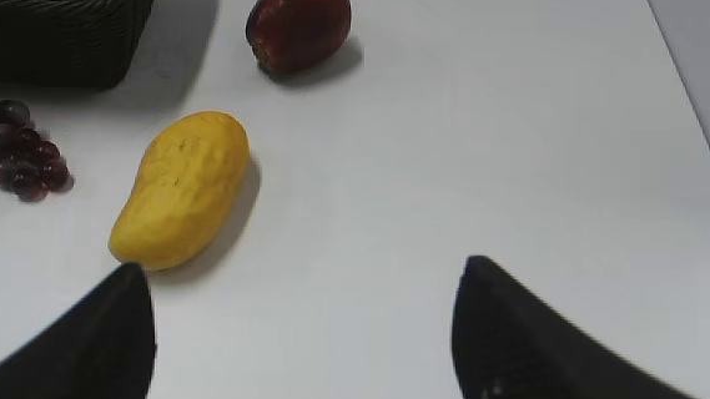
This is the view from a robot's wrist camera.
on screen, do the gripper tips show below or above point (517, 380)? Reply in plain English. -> The gripper tips appear above point (517, 380) in the shot.
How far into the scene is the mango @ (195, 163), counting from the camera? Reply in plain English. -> Maybe 364 millimeters.
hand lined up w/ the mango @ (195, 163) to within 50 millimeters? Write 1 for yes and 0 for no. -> 0
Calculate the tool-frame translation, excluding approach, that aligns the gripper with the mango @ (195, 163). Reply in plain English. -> It's 62 millimeters to the left and 66 millimeters down in the gripper's frame.
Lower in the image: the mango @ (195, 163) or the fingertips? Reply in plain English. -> The fingertips are lower in the image.
